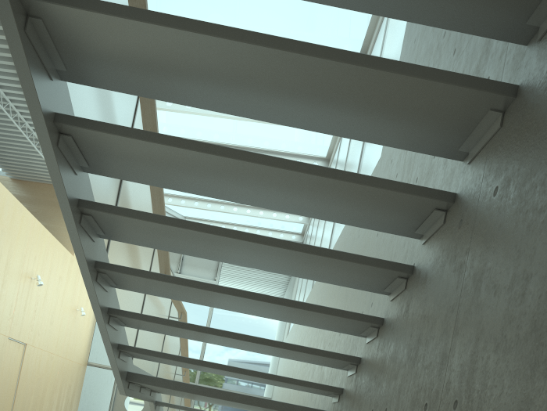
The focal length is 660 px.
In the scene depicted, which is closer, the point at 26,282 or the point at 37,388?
the point at 26,282

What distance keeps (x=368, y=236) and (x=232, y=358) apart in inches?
480

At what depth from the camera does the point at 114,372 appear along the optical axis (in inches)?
175

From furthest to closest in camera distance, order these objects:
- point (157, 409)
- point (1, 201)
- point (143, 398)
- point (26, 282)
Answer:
1. point (26, 282)
2. point (1, 201)
3. point (157, 409)
4. point (143, 398)

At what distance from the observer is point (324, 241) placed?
9616 mm

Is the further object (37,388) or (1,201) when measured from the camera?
(37,388)

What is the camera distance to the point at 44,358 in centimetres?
1276

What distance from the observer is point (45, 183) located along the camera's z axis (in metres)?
14.4

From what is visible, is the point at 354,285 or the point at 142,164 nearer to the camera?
the point at 142,164

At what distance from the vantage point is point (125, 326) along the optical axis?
427 centimetres

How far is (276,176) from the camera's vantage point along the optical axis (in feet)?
8.84

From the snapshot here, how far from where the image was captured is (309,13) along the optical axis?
852 cm

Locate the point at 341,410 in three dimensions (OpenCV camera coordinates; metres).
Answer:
(0.44, 1.27, 4.09)

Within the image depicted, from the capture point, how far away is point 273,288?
16957 mm

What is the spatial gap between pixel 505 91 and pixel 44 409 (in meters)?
12.9

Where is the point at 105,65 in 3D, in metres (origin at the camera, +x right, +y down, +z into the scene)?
(-0.58, -0.46, 2.50)

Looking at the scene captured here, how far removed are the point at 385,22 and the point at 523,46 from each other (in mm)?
5576

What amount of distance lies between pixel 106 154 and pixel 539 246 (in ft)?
5.84

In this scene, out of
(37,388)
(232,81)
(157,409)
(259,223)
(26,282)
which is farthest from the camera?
(259,223)

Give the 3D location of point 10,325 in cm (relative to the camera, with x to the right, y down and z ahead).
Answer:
(-436, 190, 1081)

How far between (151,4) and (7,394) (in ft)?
21.9

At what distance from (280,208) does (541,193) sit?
143cm

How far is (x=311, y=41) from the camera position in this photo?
904 cm
